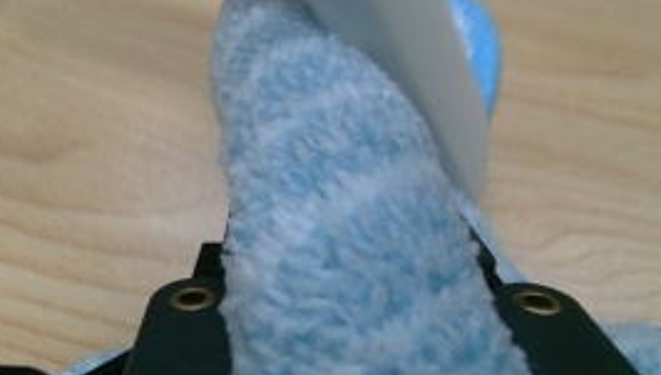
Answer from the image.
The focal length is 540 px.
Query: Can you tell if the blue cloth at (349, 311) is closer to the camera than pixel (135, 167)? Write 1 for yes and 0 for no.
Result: 1
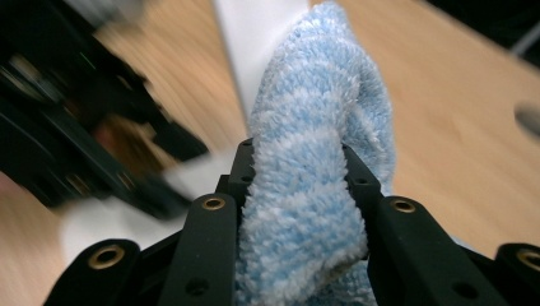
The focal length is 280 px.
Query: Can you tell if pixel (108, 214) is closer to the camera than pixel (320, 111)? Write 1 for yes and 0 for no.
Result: 0
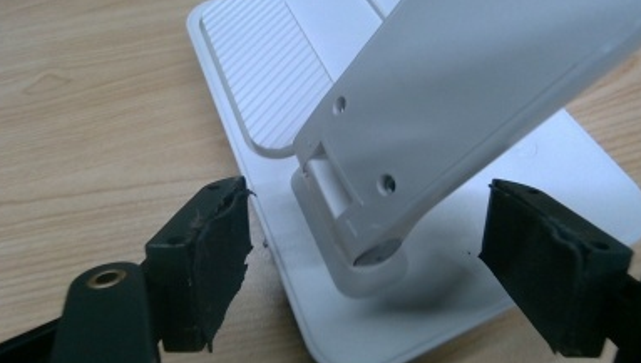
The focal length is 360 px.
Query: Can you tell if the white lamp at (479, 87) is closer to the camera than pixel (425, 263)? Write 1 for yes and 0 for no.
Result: 1
